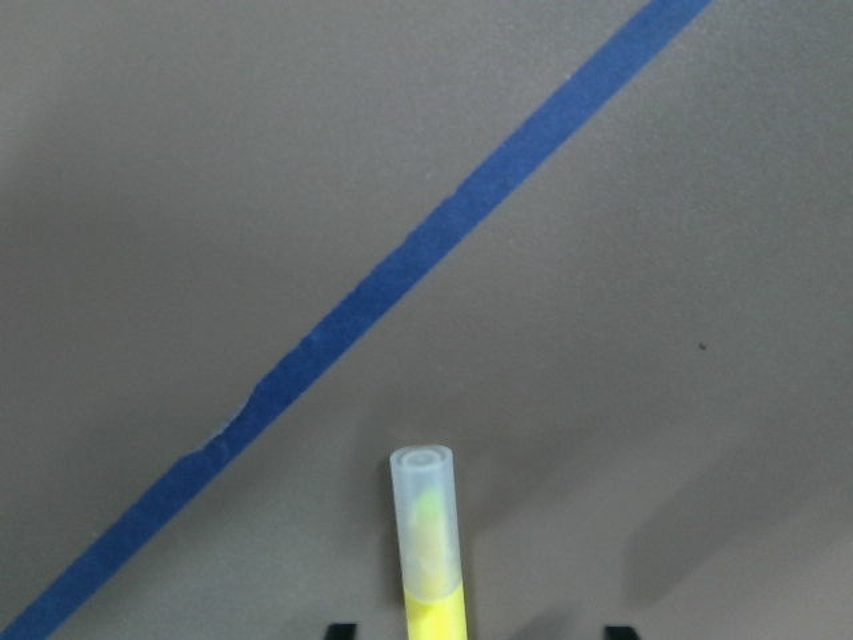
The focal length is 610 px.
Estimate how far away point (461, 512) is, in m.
0.165
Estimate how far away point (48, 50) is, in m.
0.147
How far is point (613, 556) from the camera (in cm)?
16.6
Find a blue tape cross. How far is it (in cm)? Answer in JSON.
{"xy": [60, 600], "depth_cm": 17.2}
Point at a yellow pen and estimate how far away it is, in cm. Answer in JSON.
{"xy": [421, 470], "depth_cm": 15.2}
